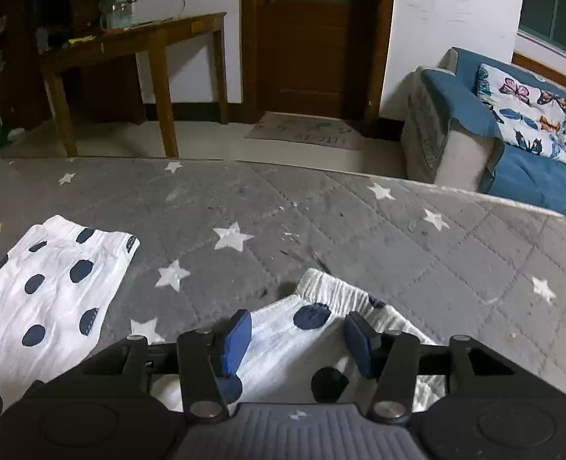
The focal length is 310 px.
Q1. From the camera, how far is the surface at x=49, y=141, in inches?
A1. Approximately 79.5 in.

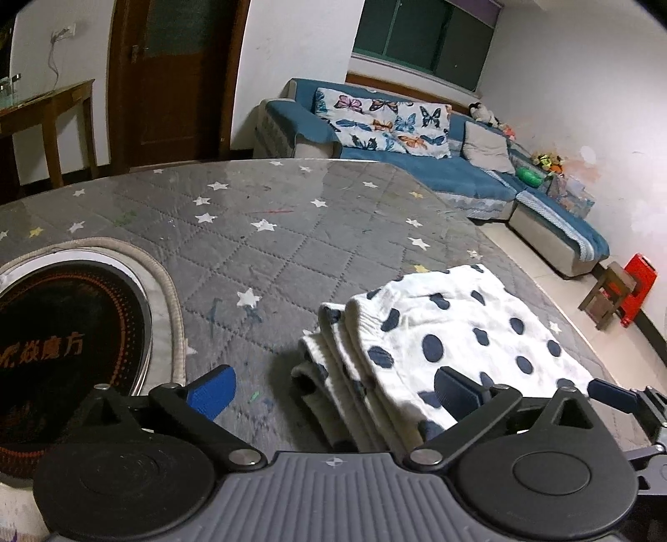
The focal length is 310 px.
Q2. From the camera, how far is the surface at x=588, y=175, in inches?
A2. Approximately 77.7 in.

